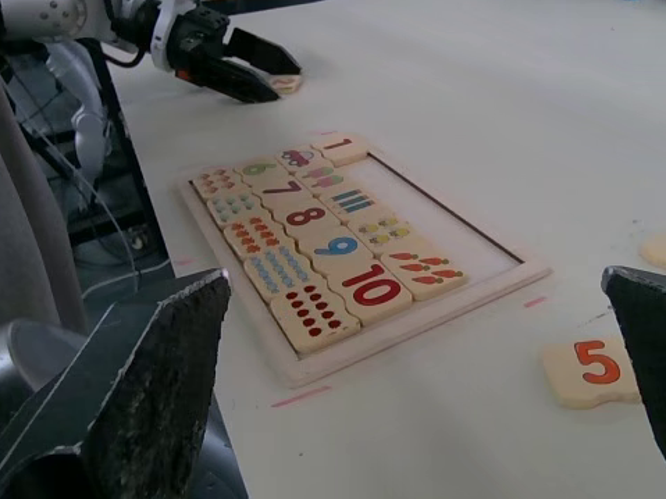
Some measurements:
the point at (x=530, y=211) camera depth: 284 mm
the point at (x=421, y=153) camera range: 357 mm
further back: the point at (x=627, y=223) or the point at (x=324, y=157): the point at (x=324, y=157)
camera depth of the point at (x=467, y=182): 318 mm
